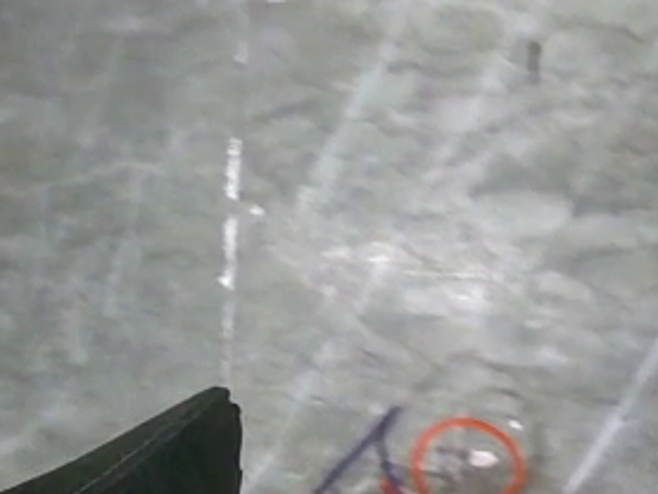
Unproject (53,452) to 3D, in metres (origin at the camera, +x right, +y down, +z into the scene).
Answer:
(-0.092, 0.070, 0.334)

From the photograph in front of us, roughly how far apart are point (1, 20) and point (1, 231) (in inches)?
2.61

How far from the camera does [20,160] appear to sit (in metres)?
0.313

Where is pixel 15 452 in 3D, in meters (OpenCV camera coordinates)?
(-0.107, 0.072, 0.341)

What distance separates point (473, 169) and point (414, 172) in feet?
0.056

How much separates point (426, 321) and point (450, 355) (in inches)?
0.46

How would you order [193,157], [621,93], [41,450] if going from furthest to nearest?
1. [41,450]
2. [193,157]
3. [621,93]

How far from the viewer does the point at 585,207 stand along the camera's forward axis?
23.7 cm

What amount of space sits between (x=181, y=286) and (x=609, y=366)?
13.2cm

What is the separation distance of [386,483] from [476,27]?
0.444ft

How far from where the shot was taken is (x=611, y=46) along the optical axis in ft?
0.743

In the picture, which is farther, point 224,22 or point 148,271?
point 148,271

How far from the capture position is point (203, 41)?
10.87 inches

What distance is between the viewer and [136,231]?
0.983 feet

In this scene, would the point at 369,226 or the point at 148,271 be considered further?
the point at 148,271

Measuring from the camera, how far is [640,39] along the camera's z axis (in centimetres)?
22.3

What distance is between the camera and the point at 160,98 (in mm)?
286

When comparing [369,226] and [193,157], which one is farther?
[193,157]

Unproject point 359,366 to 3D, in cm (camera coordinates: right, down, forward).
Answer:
(0.9, 3.5, 27.5)

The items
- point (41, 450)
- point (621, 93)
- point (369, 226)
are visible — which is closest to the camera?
point (621, 93)

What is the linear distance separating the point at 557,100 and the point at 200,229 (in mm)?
114

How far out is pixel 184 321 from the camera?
0.981 feet

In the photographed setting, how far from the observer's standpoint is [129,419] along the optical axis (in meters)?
0.317
